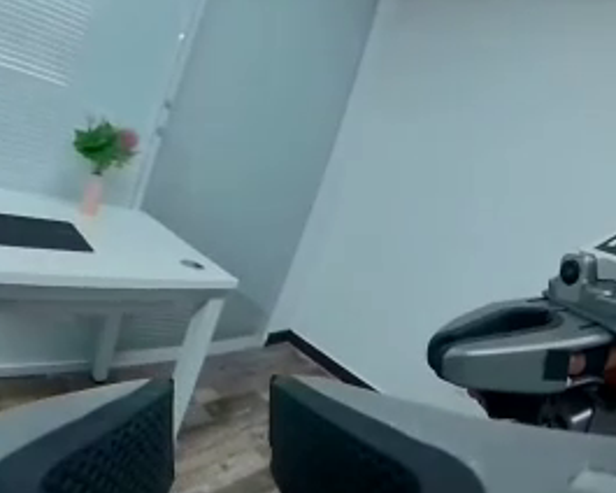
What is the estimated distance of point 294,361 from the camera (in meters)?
2.307

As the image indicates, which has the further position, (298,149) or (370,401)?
(298,149)

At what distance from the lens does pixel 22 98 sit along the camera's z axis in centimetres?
80.2

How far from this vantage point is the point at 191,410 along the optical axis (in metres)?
1.463

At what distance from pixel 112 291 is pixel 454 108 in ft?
6.624

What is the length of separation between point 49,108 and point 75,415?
3.991 ft

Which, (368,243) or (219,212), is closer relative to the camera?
(219,212)

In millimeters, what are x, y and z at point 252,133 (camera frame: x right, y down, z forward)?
(-259, -542, 1610)

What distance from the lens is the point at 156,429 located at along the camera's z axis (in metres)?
0.097

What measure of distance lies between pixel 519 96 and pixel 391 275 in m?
1.253

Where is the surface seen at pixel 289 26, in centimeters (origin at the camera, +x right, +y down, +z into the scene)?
(-5.8, -108.8, 154.4)

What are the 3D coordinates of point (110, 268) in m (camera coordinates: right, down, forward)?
(-0.426, 0.058, 0.690)

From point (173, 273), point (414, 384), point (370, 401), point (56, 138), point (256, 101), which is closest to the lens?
point (370, 401)

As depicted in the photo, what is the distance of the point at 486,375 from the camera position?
0.694 ft

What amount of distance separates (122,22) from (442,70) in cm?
182.1

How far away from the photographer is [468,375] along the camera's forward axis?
216mm

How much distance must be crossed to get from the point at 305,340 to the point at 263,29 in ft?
6.377

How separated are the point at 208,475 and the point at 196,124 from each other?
138.8 cm

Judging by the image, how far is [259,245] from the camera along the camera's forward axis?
1937mm

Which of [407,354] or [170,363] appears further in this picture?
[407,354]

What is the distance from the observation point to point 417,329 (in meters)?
2.064

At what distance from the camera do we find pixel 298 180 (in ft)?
6.591

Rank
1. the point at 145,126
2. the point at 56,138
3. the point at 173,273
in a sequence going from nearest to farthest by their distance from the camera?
the point at 173,273 → the point at 56,138 → the point at 145,126
